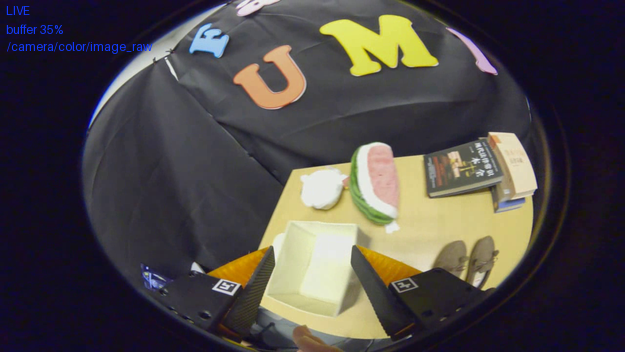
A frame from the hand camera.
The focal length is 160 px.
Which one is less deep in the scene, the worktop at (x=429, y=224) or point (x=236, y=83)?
The worktop at (x=429, y=224) is closer to the camera.
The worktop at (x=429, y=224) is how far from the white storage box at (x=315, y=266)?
Close to 36.6 cm.
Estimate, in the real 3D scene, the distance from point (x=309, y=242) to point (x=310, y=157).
Approximately 53.9 cm.
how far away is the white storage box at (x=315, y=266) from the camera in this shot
Its depth is about 40.7 cm.
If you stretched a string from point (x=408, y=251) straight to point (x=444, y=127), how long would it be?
About 58.9 cm apart.
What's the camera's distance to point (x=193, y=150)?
I'd estimate 66.0 cm.
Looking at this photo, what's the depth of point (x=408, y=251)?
Roughly 32.8 cm from the viewpoint.
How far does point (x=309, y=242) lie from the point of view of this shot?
43.3 cm, roughly.
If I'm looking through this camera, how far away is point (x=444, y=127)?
About 47.5 cm.
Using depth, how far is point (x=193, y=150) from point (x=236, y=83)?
Approximately 47.2 cm.
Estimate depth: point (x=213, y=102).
Its depth is about 65.2 cm.
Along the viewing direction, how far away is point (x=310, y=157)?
Around 84.3 cm.
